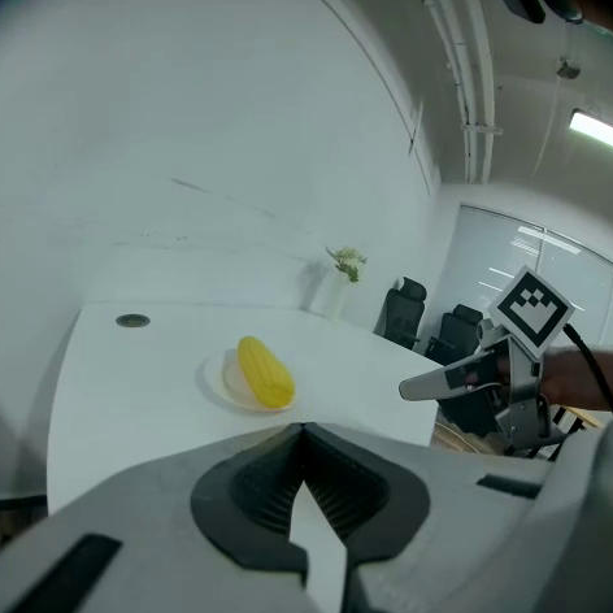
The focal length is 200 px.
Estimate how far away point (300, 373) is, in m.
0.355
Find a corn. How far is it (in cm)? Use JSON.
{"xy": [268, 377], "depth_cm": 22.5}
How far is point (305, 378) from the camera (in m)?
0.341
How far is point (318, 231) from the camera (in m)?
0.768
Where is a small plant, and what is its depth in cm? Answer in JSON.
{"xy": [350, 259], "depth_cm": 76.0}
